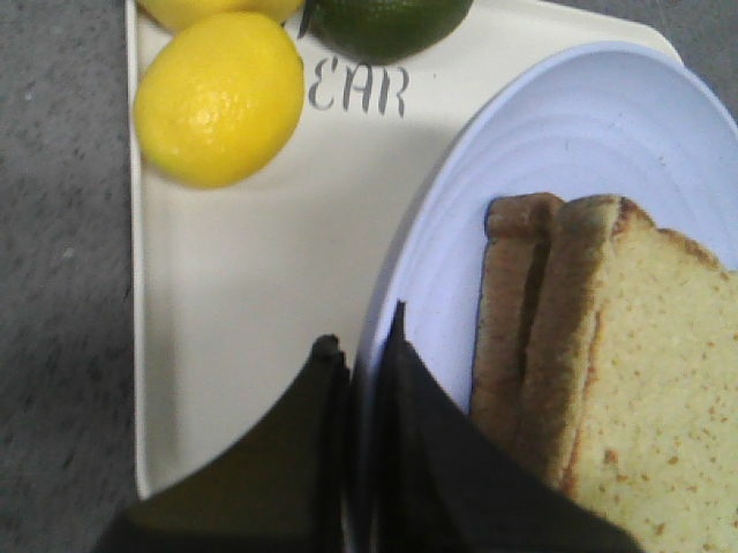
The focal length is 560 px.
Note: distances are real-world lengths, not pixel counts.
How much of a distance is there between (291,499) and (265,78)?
18.6 centimetres

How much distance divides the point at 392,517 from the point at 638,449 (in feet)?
0.294

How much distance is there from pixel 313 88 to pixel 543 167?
0.468 feet

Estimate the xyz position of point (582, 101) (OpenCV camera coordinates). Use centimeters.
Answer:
(6.9, -4.8, 18.4)

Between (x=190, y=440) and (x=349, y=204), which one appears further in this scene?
(x=349, y=204)

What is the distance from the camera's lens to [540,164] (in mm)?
190

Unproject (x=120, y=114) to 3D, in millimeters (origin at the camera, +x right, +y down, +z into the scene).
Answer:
(-107, -59, 245)

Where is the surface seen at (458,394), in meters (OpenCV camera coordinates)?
(0.026, 0.043, 0.170)

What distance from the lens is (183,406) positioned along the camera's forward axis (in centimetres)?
22.2

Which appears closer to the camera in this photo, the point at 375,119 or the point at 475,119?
the point at 475,119

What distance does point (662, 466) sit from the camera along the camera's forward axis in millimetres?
151

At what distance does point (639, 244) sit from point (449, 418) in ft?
0.318

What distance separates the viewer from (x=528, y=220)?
168 millimetres

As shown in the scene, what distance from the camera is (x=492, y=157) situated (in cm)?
17.4

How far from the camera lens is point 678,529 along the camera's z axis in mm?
152

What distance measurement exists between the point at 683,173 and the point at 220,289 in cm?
19.0

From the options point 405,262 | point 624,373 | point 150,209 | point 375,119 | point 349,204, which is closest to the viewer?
point 405,262

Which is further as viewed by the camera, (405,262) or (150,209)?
(150,209)

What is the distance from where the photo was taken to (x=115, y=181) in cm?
23.6

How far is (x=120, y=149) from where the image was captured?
0.241 metres

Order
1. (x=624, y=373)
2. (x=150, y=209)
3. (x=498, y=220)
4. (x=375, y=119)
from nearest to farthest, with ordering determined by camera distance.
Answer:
(x=624, y=373)
(x=498, y=220)
(x=150, y=209)
(x=375, y=119)

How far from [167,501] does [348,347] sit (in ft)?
0.649

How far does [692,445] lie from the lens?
15.4cm
